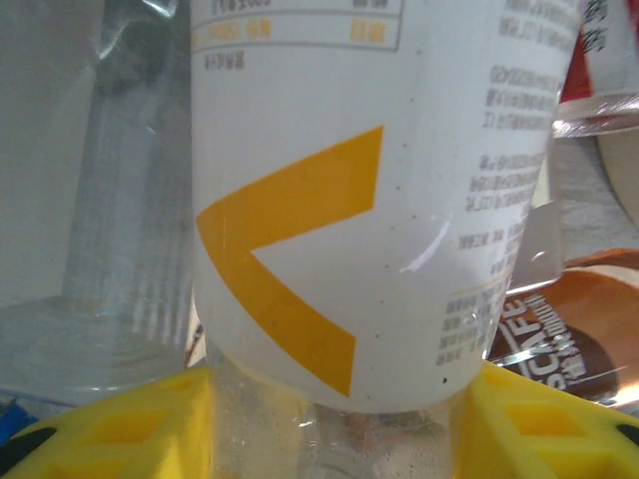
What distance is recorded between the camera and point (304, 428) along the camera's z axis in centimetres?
6.9

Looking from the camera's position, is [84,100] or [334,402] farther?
[84,100]

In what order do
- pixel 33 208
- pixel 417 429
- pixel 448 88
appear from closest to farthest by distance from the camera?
1. pixel 448 88
2. pixel 417 429
3. pixel 33 208

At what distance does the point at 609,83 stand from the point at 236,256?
12.5 centimetres

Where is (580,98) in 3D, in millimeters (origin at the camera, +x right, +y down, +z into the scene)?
(81, -45, 122)

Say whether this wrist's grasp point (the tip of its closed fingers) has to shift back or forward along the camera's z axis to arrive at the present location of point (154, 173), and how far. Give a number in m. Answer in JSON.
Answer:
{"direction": "forward", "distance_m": 0.050}

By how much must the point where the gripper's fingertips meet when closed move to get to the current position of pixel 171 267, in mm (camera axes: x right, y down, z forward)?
(-59, -24, 55)

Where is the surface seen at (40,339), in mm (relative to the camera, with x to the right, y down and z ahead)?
(-102, 36, 139)

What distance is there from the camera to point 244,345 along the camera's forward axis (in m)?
0.067

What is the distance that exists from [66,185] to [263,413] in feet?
0.375

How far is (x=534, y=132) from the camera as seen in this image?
60 mm

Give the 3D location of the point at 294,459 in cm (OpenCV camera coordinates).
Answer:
(-0.6, 4.1, 7.2)

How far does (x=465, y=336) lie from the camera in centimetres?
6.6

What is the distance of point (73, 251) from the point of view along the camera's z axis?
0.455 feet

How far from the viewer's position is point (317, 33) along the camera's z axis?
49 mm

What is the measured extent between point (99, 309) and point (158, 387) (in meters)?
0.081

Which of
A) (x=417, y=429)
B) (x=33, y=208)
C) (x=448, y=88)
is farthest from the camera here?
(x=33, y=208)

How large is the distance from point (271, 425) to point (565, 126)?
15.6 cm

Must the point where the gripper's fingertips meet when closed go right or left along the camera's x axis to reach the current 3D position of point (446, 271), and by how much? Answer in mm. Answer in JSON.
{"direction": "right", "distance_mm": 17}

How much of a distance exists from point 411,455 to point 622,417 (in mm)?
36

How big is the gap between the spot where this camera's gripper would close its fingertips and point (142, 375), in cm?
9.2

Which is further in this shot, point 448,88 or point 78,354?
point 78,354

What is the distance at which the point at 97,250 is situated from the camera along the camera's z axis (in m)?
0.141

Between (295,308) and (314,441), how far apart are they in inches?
1.06

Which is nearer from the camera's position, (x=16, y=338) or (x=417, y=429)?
(x=417, y=429)

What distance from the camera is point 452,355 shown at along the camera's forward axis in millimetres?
67

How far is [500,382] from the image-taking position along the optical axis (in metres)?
0.078
